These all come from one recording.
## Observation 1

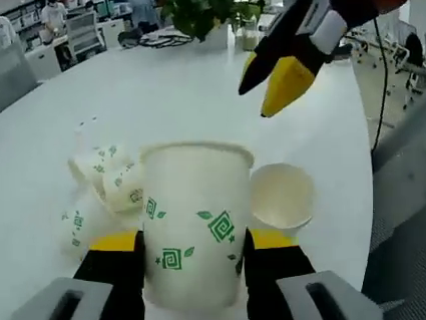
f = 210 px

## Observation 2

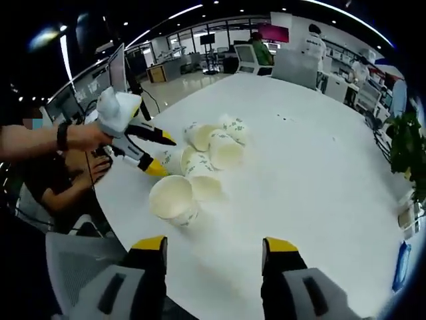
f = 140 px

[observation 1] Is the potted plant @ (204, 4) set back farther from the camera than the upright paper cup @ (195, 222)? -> Yes
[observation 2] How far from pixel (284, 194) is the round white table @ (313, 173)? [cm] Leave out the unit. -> 11
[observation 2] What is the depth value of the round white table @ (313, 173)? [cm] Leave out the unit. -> 29
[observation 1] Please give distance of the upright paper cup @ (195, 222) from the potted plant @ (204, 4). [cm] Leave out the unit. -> 74
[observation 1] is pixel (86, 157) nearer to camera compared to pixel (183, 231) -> No
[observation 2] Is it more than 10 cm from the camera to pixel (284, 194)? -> Yes
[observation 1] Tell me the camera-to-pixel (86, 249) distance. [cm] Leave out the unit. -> 20
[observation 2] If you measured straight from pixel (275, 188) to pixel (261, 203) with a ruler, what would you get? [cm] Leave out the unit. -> 5
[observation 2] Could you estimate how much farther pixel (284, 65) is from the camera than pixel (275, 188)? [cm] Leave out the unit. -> 68
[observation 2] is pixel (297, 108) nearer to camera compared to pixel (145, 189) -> No
